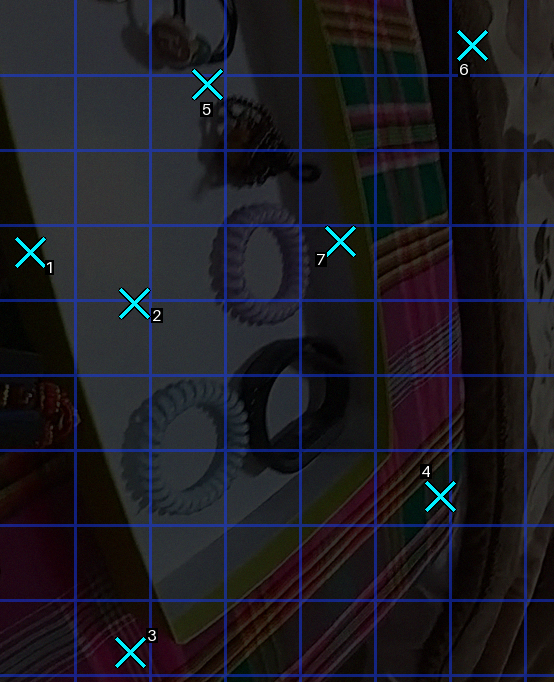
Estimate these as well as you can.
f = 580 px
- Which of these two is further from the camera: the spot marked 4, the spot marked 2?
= spot marked 4
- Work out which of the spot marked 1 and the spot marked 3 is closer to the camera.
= spot marked 1
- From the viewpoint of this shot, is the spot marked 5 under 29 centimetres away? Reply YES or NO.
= YES
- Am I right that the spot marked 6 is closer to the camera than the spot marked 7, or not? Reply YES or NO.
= NO
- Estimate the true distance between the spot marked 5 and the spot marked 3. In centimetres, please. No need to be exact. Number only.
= 23
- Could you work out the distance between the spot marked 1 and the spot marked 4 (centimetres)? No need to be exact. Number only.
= 36
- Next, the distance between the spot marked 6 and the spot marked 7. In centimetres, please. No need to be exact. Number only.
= 34
